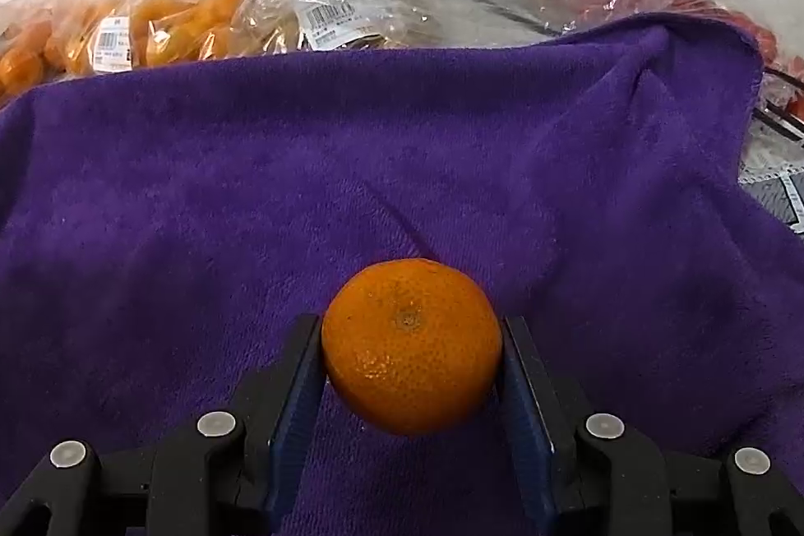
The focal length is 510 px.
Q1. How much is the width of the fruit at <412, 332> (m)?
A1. Roughly 0.037 meters.

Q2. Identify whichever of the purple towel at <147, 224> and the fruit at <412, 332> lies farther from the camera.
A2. The purple towel.

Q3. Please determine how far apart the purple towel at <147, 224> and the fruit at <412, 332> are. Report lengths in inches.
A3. Roughly 5.6 inches.

